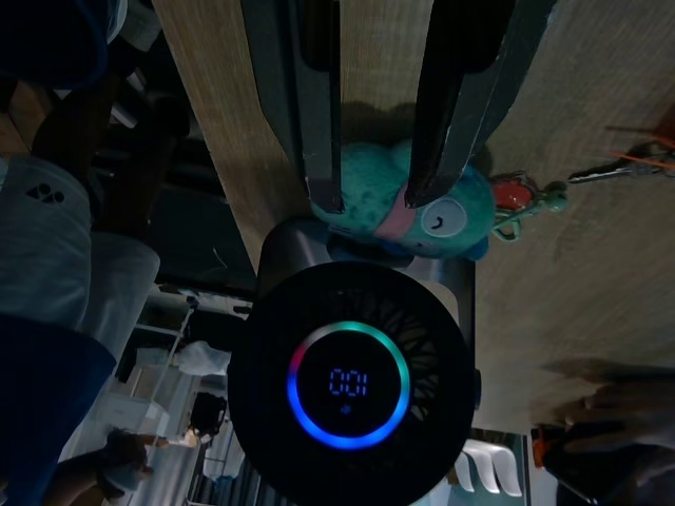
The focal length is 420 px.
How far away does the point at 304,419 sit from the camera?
0.826 ft

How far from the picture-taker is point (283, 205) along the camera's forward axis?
0.298 meters

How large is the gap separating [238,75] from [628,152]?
0.198 m

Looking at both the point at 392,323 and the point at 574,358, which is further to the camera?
the point at 574,358

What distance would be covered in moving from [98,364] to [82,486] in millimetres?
237

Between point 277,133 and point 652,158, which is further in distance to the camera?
point 652,158

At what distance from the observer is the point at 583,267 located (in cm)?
31.8

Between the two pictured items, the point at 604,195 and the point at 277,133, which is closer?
the point at 277,133

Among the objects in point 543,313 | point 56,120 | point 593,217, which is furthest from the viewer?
point 56,120

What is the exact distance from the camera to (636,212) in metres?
0.254

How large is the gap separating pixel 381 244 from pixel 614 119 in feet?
0.442

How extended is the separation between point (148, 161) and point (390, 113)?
40.63 inches

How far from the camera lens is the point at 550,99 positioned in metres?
0.192

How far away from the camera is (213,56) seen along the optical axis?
0.197 m

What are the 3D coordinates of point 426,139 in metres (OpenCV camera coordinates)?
(0.018, -0.025, 0.088)

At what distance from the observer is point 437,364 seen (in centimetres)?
24.2

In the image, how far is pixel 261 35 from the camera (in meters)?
0.064

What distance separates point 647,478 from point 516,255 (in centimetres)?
37.2

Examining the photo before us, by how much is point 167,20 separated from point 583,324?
1.392ft

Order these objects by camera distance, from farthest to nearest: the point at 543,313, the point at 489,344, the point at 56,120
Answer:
1. the point at 56,120
2. the point at 489,344
3. the point at 543,313

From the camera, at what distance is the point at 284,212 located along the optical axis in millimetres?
306

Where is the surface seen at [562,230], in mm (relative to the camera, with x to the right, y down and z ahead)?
(149, -20, 280)

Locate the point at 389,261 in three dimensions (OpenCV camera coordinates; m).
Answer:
(0.034, 0.001, 0.279)
